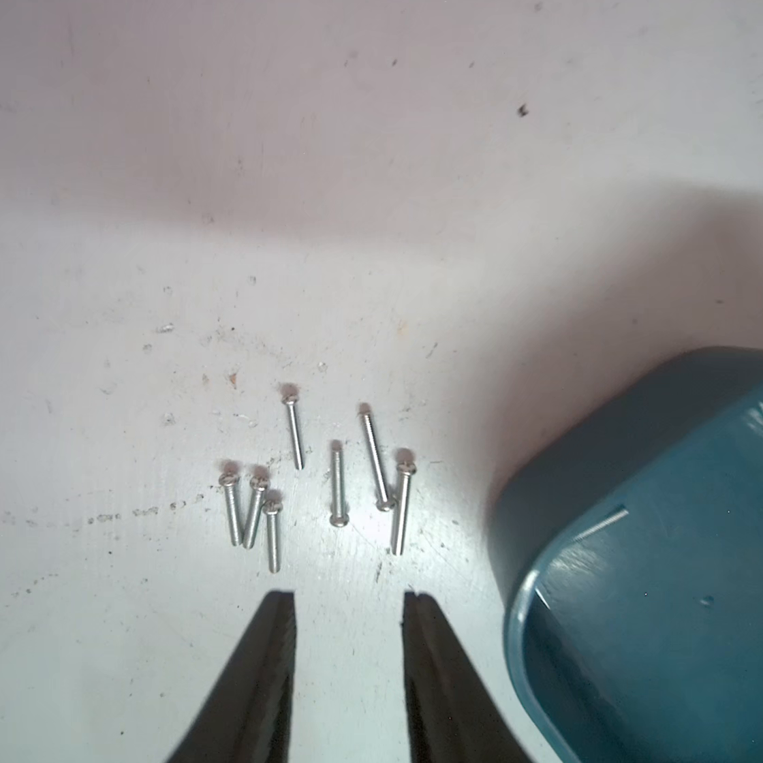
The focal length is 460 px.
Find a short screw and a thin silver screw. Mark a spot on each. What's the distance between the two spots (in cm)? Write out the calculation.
Short screw: at (259, 482), depth ≈ 20.7 cm
Thin silver screw: at (405, 465), depth ≈ 20.5 cm
Offset in the image plane ≈ 6.6 cm
Depth offset = 20.7 - 20.5 = 0.2 cm
Distance = √(offset in the image plane² + depth offset²) = √(6.6² + 0.2²) = 6.6 cm
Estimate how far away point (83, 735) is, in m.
0.240
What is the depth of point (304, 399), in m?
0.206
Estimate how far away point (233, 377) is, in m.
0.204
